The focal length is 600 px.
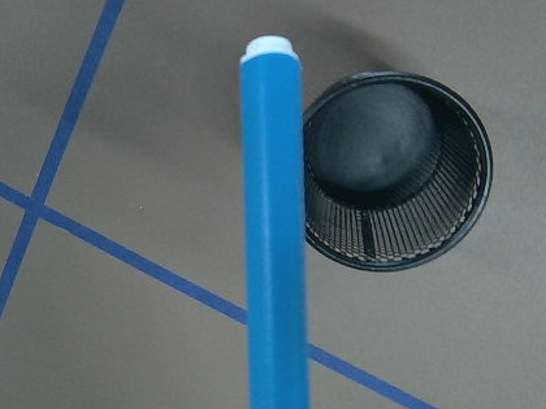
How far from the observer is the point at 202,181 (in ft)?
1.25

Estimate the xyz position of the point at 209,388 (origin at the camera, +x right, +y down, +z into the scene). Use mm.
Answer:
(-44, 131, 416)

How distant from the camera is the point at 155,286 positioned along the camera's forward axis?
1.317 feet

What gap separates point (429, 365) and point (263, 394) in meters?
0.28

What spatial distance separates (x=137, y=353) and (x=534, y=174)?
282 millimetres

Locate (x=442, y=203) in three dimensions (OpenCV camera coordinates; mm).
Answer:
(87, 0, 315)

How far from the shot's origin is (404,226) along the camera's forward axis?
32.6 centimetres

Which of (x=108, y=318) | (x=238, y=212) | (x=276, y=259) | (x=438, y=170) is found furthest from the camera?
(x=108, y=318)

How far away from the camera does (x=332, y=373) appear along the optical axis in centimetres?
40.3

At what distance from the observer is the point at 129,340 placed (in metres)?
0.41

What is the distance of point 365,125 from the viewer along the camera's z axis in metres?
0.36

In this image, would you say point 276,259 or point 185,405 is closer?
point 276,259

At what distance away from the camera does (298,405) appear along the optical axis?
0.14m

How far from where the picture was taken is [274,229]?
0.14 meters

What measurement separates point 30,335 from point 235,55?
24.8 cm

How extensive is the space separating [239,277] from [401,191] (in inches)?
4.56

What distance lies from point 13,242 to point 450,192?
11.30 inches

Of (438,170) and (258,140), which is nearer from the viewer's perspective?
(258,140)

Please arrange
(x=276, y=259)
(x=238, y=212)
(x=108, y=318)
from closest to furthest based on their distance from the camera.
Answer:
1. (x=276, y=259)
2. (x=238, y=212)
3. (x=108, y=318)

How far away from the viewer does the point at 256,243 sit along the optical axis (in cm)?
14.2

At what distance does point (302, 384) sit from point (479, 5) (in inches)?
10.64

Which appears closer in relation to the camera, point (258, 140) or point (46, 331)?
point (258, 140)

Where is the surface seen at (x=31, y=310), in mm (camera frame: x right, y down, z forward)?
(-173, 76, 417)
